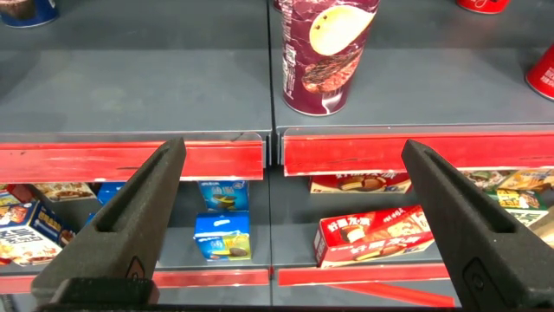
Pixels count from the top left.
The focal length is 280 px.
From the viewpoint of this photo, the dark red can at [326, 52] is 0.219 meters away.
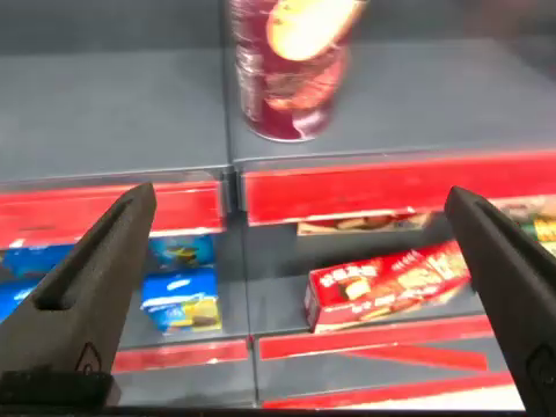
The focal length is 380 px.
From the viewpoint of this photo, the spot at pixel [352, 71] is 0.311 meters away.
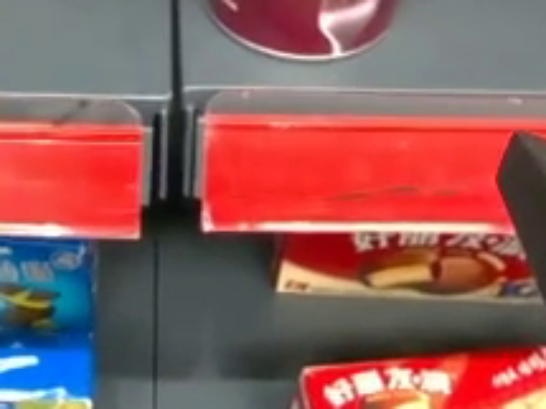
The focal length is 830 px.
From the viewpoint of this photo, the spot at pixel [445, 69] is 0.281 meters away.
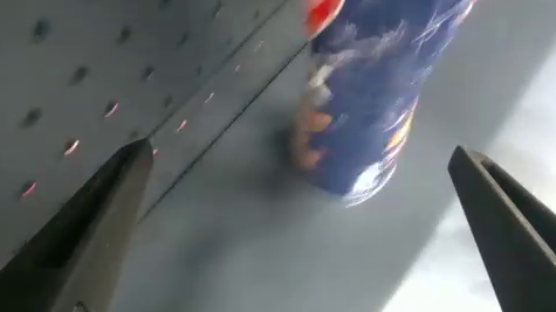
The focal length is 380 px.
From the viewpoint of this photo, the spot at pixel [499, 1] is 0.332 meters away.
